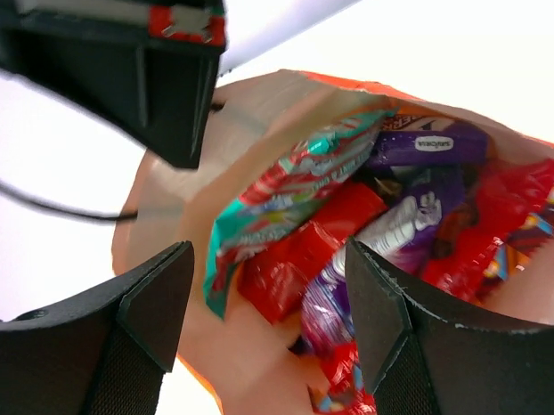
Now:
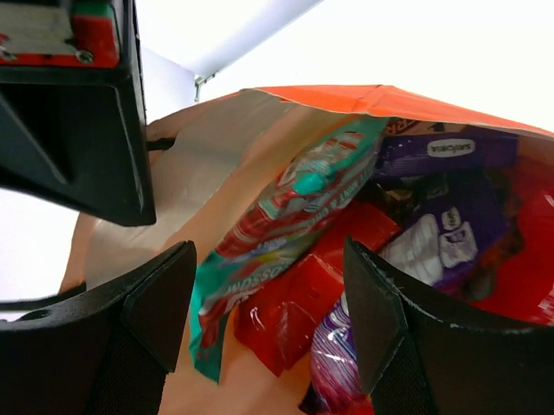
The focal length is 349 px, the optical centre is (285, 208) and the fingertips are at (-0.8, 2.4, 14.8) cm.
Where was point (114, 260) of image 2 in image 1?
[158, 201]
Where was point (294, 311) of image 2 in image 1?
[291, 271]
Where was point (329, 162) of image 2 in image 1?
[335, 133]
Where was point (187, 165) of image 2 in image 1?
[227, 128]
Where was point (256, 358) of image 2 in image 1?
[255, 309]
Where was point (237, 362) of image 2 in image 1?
[239, 308]
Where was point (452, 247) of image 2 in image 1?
[424, 216]
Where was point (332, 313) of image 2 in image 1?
[324, 272]
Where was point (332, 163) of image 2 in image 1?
[337, 133]
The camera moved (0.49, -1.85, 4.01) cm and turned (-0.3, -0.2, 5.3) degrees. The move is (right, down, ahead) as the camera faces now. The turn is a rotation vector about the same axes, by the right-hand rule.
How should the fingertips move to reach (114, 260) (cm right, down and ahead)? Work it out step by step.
In image 1: (158, 201)
Lens distortion: small
Without the rotation = (158, 201) rotated by (0.3, 0.2, -5.3) degrees = (159, 211)
Shift in y = 211 - 260 = -49 px
Pixels from centre = 211 - 208 = 3 px
Depth = (focal length × move down - pixels from centre × move ahead) / shift = (349 × (-1.85) - 3 × 4.01) / (-49) = (-645.65 - 12.03) / (-49) = -657.68 / (-49) = 13.4 cm
Right of the camera = (x - centre x) × depth / focal length = (114 - 285) × 13.4 / 349 = -6.6 cm
Down from the camera = (y - centre y) × depth / focal length = (260 - 208) × 13.4 / 349 = 2.0 cm
From the fingertips = (right, down, depth) - fingertips = (-6.6, 2.0, 13.4) - (-0.8, 2.4, 14.8) = (-5.8, -0.4, -1.4) cm
Between the fingers? no
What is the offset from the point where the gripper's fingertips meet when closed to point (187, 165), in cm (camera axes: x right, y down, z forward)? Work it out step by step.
In image 1: (227, 128)
Lens distortion: small
Without the rotation = (227, 128) rotated by (0.3, 0.2, -5.3) degrees = (221, 132)
Shift in x = 221 - 187 = 34 px
Pixels from centre = 221 - 285 = -64 px
Depth = (focal length × move right - pixels from centre × move ahead) / shift = (349 × 0.49 - (-64) × 4.01) / 34 = (171.01 - (-256.64)) / 34 = 427.65 / 34 = 12.6 cm
Right of the camera = (x - centre x) × depth / focal length = (187 - 285) × 12.6 / 349 = -3.5 cm
Down from the camera = (y - centre y) × depth / focal length = (165 - 208) × 12.6 / 349 = -1.6 cm
From the fingertips = (right, down, depth) - fingertips = (-3.5, -1.6, 12.6) - (-0.8, 2.4, 14.8) = (-2.7, -4.0, -2.2) cm
Between the fingers? no
